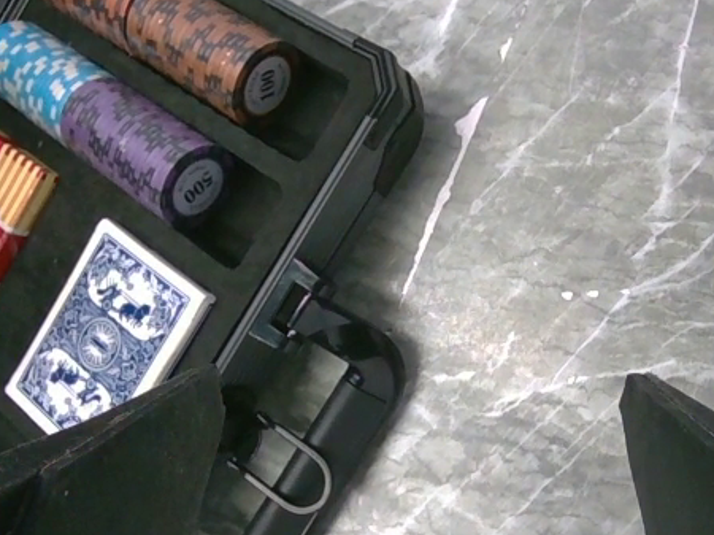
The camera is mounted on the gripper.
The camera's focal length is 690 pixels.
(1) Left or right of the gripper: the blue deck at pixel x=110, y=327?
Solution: left
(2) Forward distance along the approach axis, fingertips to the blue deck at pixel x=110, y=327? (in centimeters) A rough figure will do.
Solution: 9
